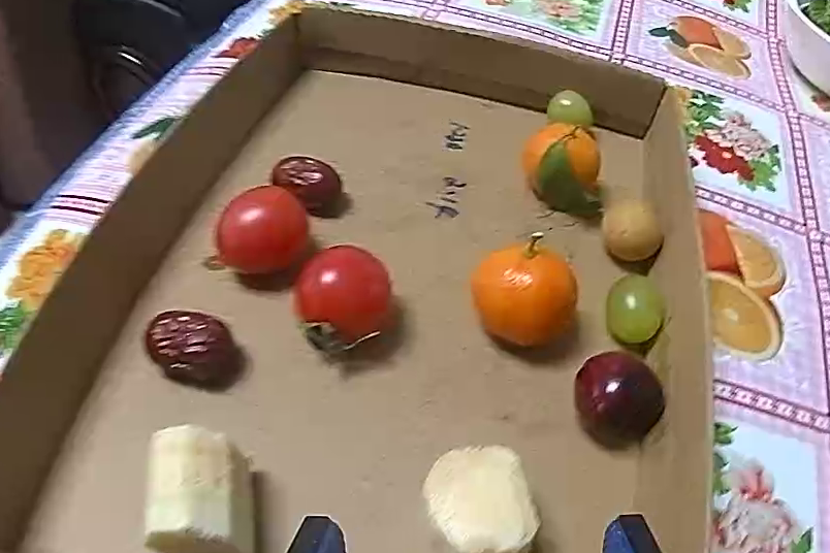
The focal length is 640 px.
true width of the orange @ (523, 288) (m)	0.034
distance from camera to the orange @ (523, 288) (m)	0.206
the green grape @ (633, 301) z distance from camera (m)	0.224
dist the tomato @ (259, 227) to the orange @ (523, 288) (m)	0.093
